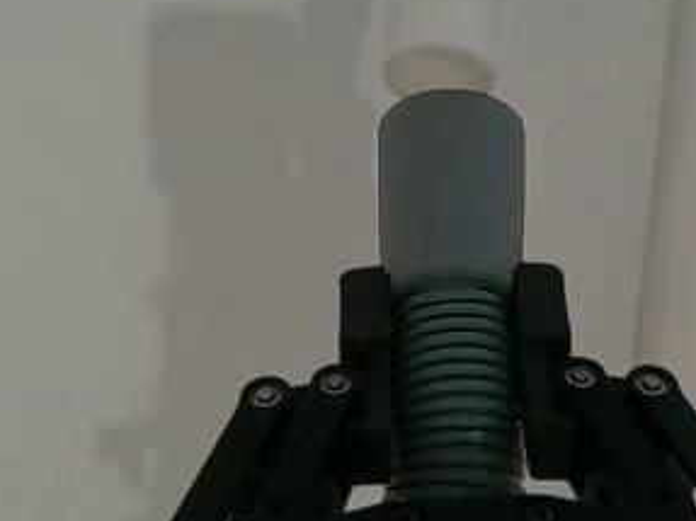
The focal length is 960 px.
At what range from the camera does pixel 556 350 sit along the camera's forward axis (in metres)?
0.154

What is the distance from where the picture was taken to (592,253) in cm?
40.0

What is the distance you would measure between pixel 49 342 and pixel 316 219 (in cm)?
9.8

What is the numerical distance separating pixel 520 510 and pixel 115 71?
0.743 ft

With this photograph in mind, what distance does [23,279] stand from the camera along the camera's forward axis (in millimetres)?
288

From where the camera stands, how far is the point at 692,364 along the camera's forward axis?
0.422 meters

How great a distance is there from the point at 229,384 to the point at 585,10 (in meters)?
0.225

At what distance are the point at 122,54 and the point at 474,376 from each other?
0.647 ft

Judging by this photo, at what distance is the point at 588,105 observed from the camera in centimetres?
40.4

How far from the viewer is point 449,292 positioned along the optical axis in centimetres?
16.0

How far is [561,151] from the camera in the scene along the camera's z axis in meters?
0.395

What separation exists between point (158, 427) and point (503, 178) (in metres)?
0.175

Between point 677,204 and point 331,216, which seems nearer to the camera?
point 331,216

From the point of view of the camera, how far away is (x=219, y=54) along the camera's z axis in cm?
32.1

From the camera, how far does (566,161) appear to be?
15.58 inches

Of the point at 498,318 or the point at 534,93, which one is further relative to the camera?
the point at 534,93

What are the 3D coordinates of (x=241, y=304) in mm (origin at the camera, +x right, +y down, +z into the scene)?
(-35, 14, 322)

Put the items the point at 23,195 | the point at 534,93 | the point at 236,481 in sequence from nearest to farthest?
the point at 236,481 < the point at 23,195 < the point at 534,93

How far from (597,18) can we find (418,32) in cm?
25.4

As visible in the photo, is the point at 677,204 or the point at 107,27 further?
the point at 677,204

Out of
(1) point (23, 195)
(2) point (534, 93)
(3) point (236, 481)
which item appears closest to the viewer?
(3) point (236, 481)

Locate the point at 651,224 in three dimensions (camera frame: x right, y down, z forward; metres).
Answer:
(0.135, -0.016, 0.418)

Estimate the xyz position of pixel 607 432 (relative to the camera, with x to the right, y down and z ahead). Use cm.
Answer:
(3.8, 2.5, 13.8)
